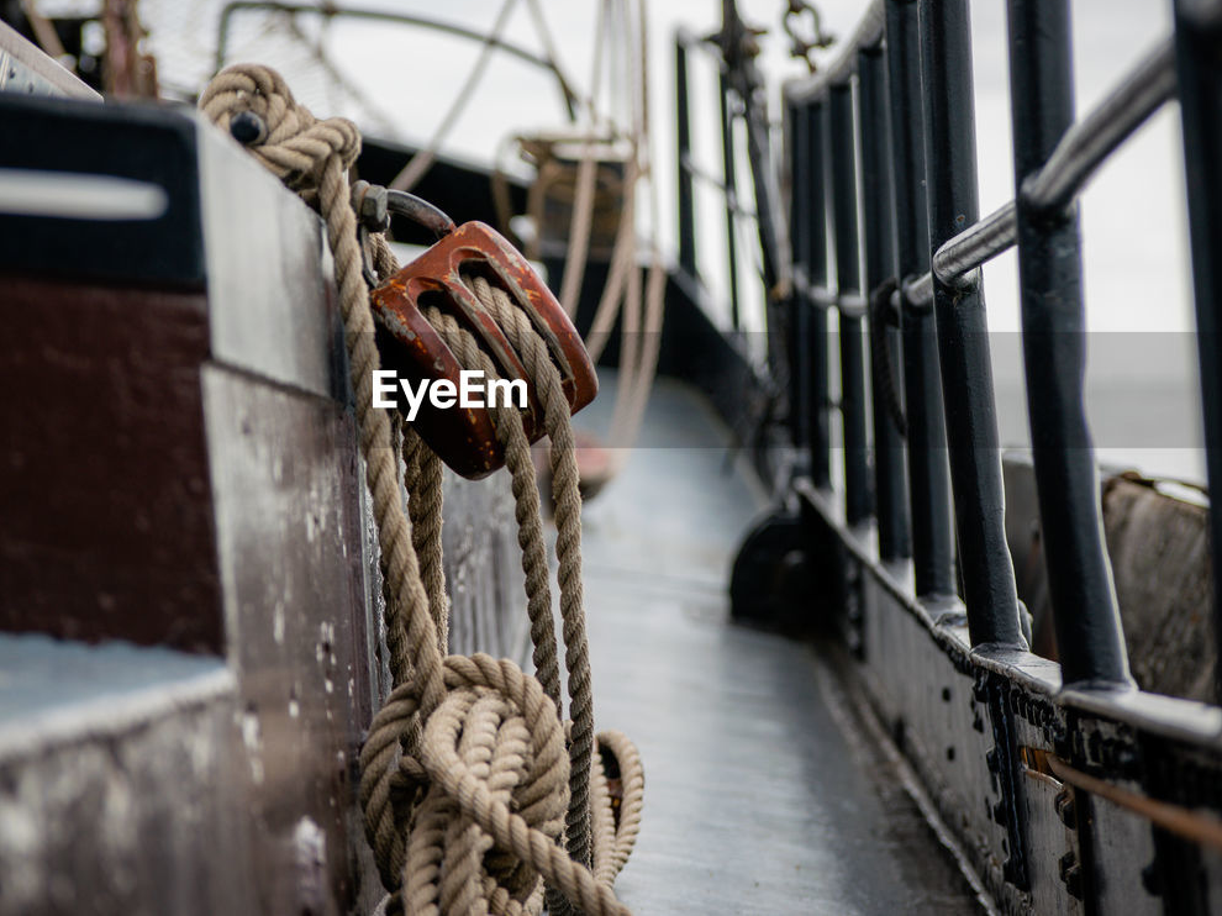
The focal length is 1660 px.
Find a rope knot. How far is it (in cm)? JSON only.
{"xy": [468, 790], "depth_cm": 126.9}
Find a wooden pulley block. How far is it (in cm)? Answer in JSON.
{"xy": [462, 303], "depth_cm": 138.1}
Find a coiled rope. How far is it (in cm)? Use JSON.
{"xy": [459, 715], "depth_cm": 134.6}
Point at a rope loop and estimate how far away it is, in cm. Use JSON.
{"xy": [282, 126], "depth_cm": 130.4}
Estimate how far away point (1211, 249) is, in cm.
104.3
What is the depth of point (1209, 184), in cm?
104.0
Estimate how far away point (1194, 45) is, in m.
1.040
